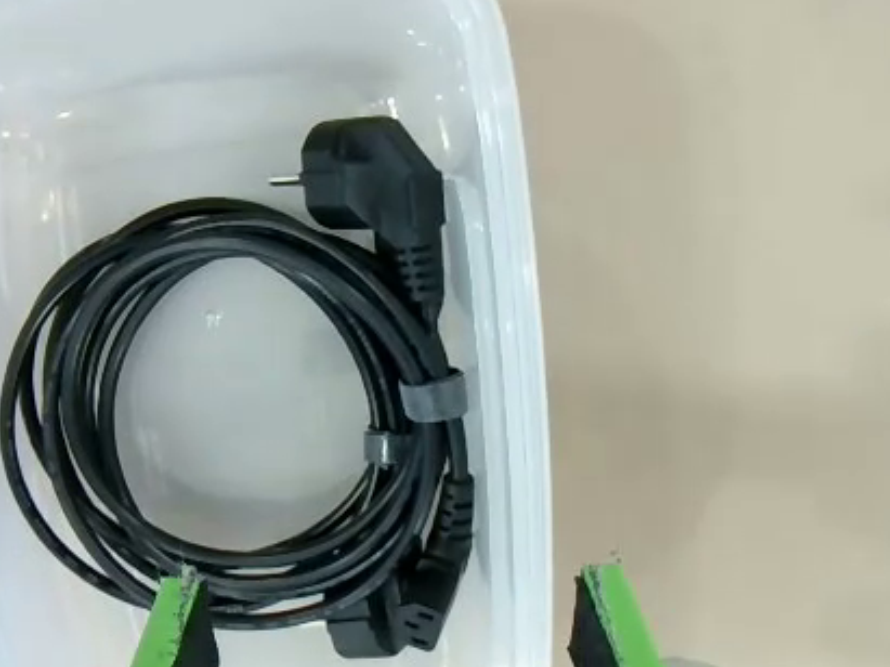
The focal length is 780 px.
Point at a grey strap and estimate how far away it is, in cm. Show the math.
Pixel: (429, 395)
Edges: (402, 407), (466, 394)
Apparent size = sqrt((466 - 402)^2 + (407 - 394)^2) = 65 px
Real size ≈ 2.1 cm
Distance = focal length * real size / apparent size = 780 * 2.1 / 65 = 25.2 cm
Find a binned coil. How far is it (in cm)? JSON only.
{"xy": [53, 390], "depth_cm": 27.6}
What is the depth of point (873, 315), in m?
0.299
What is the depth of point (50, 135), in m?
0.276
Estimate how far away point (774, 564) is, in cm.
32.8
